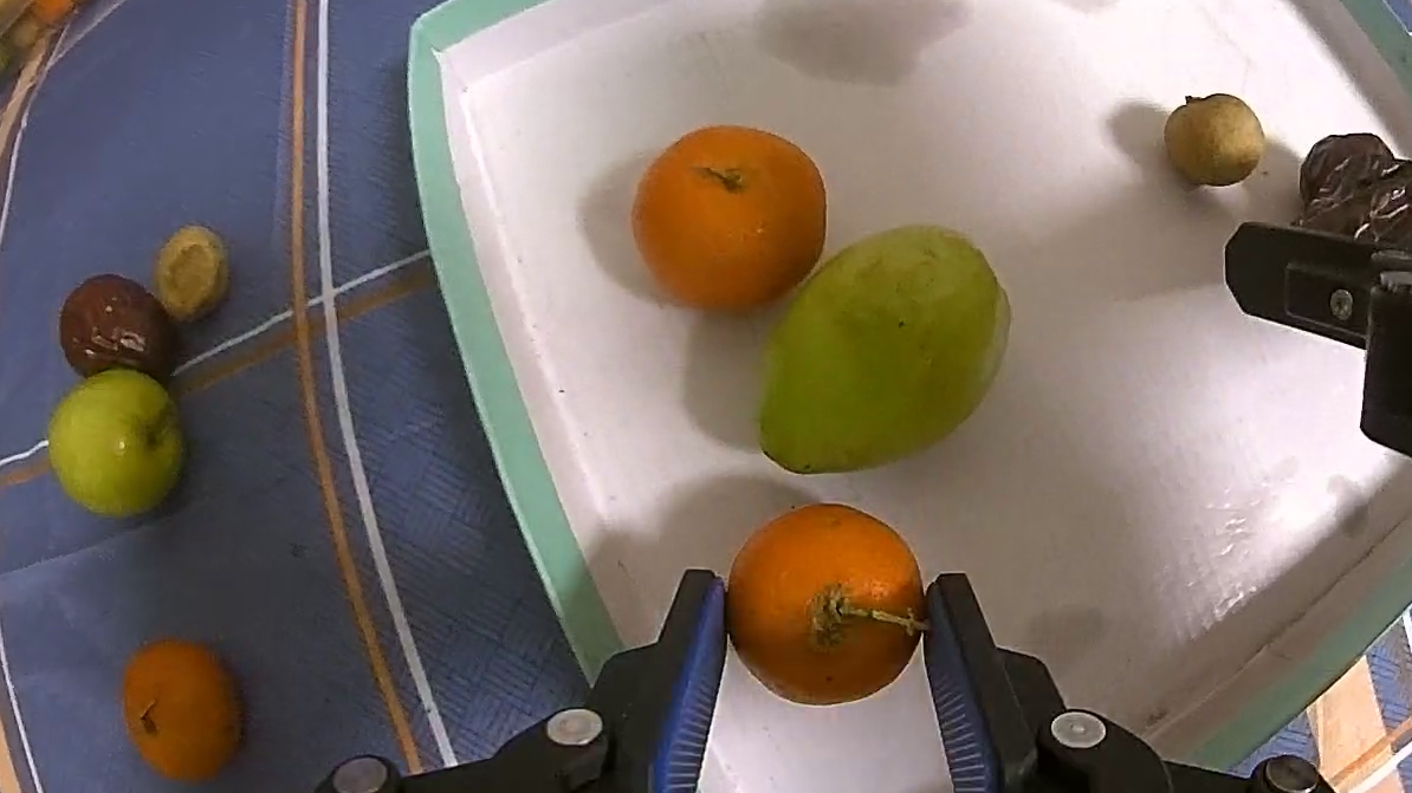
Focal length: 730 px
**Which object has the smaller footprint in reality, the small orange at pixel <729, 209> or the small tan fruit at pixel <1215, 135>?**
small tan fruit

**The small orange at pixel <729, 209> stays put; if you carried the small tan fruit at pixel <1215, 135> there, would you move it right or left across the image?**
left

